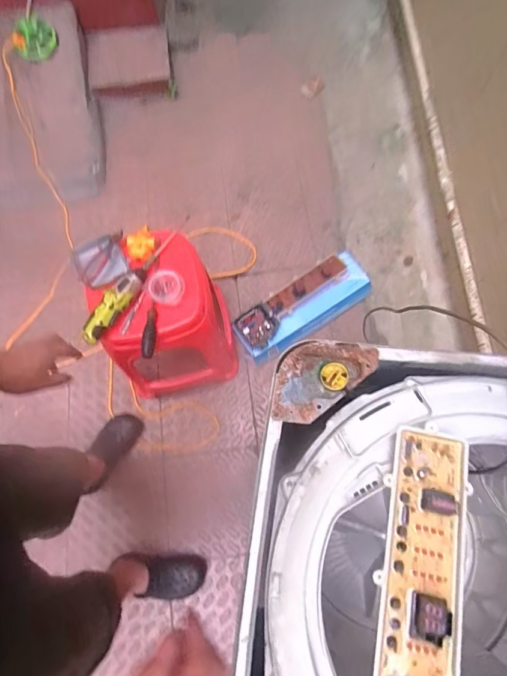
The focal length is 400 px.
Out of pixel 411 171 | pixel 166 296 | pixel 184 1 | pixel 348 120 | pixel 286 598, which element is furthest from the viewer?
pixel 184 1

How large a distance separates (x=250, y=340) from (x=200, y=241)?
0.453 metres

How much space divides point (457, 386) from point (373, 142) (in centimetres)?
151.6

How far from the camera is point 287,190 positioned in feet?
5.413

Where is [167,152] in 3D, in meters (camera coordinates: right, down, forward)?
(-0.368, -0.792, 1.704)

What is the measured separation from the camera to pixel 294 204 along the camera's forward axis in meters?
1.636

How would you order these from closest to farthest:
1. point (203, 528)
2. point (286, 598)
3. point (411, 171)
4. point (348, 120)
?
point (286, 598), point (203, 528), point (411, 171), point (348, 120)

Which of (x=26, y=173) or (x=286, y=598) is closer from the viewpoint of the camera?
(x=286, y=598)

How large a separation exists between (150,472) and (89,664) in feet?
2.384

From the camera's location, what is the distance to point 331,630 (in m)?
0.835

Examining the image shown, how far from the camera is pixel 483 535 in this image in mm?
890

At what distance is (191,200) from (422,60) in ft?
3.411

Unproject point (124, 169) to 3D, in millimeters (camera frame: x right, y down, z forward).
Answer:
(-536, -701, 1659)

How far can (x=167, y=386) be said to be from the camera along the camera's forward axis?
1239 mm

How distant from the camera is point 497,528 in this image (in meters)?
0.875

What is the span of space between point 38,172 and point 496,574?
199.1 cm

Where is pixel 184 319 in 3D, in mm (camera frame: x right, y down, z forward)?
(-165, -45, 954)

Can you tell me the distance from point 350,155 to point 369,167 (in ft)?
0.322

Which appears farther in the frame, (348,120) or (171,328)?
(348,120)

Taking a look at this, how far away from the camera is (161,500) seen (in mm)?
1298

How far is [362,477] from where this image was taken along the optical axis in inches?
19.50

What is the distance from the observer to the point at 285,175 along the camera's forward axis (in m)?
1.684

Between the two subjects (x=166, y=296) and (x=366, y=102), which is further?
(x=366, y=102)
